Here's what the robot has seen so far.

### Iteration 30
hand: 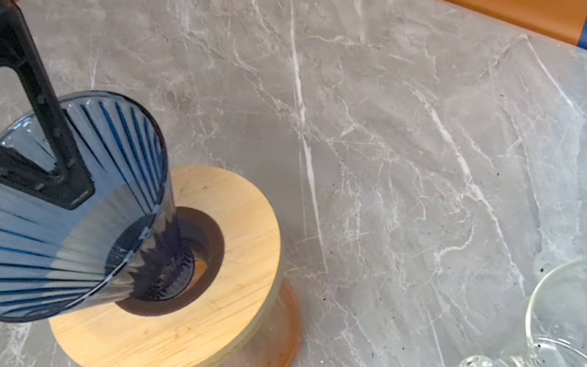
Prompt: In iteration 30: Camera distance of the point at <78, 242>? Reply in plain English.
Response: Along the camera's viewing axis, the point at <78, 242> is 25.9 centimeters out.


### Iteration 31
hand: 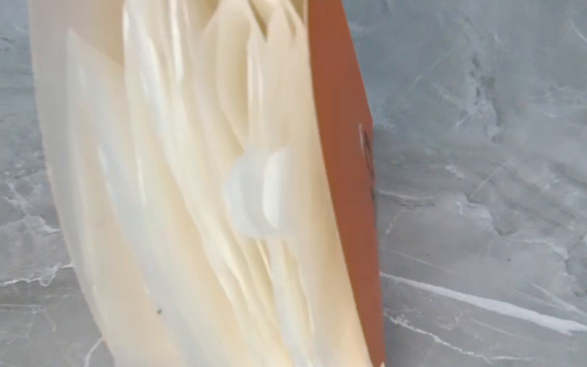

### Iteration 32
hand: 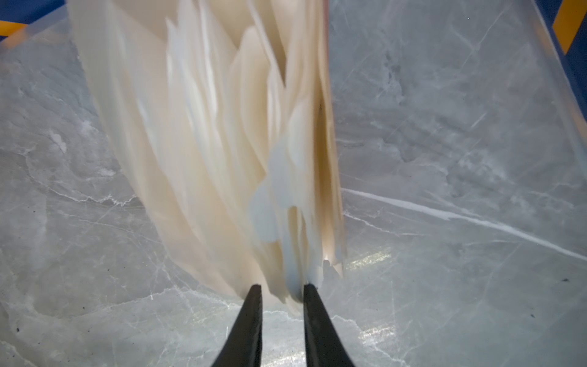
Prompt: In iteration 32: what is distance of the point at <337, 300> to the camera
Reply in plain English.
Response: The camera sees the point at <337, 300> at a depth of 15.7 centimeters.

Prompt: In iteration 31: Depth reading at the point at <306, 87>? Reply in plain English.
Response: The range from the camera to the point at <306, 87> is 10.4 centimeters.

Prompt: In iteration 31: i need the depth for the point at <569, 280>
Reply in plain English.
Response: Seen from the camera, the point at <569, 280> lies at a depth of 19.3 centimeters.

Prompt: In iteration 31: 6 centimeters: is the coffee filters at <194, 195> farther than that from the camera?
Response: Yes

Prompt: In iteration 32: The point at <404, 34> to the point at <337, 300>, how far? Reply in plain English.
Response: Measured point to point, the point at <404, 34> and the point at <337, 300> are 19.4 centimeters apart.

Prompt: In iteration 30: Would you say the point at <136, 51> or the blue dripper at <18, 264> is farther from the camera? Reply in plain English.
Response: Between the blue dripper at <18, 264> and the point at <136, 51>, the one that lies farther from the camera is the point at <136, 51>.

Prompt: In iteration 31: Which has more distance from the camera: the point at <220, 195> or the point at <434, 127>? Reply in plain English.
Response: Of the point at <434, 127> and the point at <220, 195>, the one with the larger depth is the point at <434, 127>.

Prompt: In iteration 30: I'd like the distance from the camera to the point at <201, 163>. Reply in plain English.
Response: The camera is separated from the point at <201, 163> by 45.1 centimeters.

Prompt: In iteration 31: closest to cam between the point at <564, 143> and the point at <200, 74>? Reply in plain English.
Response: Of the two, the point at <564, 143> and the point at <200, 74>, the one nearest the camera is the point at <200, 74>.

